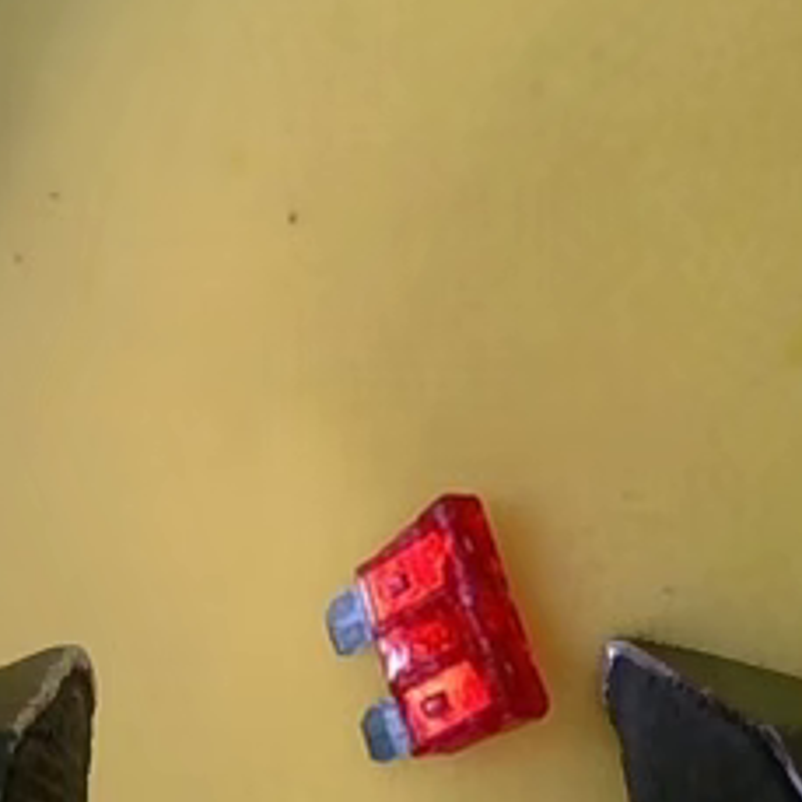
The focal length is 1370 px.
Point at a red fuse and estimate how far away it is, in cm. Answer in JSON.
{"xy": [429, 604], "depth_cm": 11.0}
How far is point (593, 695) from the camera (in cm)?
10.7
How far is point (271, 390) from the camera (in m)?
0.14
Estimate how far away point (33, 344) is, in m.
0.17
